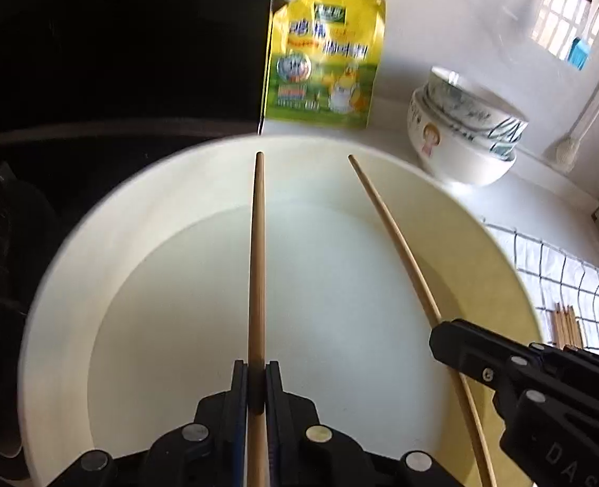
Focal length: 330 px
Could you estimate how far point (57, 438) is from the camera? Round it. 9 centimetres
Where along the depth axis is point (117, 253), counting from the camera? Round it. 17 centimetres
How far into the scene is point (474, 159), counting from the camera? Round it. 28 centimetres
